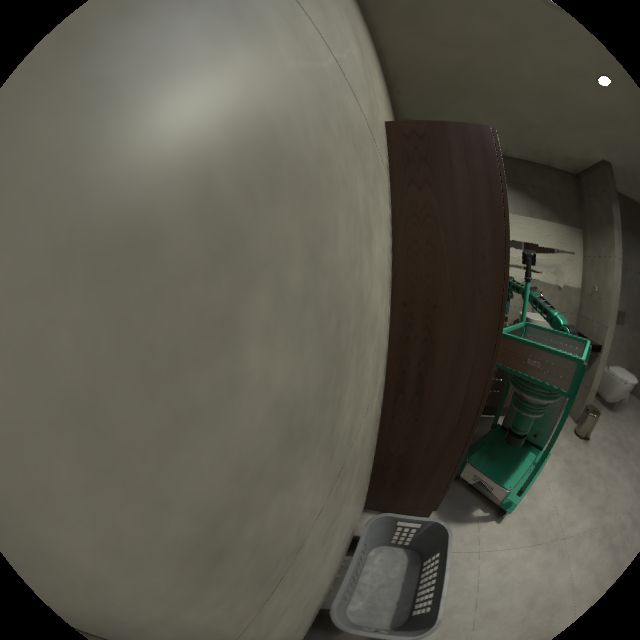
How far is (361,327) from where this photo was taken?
1.151 ft

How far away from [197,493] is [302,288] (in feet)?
0.45

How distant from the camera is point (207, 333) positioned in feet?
0.28

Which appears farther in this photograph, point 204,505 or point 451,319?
point 451,319

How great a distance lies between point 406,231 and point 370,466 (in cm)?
91.7

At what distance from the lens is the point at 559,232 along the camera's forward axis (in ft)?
4.40

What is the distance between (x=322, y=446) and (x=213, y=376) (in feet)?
0.61

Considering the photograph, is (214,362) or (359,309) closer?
(214,362)

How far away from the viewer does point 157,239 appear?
0.06 meters

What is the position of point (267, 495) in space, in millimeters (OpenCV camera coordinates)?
(-36, 120, 130)

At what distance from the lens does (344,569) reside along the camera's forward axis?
0.66m

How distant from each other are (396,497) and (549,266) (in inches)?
92.46

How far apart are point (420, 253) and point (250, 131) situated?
0.70m

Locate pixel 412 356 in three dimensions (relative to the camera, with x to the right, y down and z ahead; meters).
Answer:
(0.316, 0.125, 0.764)

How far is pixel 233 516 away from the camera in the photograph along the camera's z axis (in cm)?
9.6

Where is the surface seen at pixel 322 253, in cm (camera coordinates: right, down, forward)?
(0.2, -5.4, 18.8)

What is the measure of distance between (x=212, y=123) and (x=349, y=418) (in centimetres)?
36.5

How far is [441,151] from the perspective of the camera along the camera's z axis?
22.16 inches

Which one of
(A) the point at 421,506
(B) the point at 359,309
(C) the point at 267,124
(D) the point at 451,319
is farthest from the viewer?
(A) the point at 421,506

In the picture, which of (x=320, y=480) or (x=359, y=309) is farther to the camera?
(x=359, y=309)

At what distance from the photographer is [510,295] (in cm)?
154.6

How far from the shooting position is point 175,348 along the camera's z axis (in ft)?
0.23

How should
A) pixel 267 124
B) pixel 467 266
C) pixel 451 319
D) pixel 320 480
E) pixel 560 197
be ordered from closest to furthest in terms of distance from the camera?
1. pixel 267 124
2. pixel 320 480
3. pixel 467 266
4. pixel 451 319
5. pixel 560 197
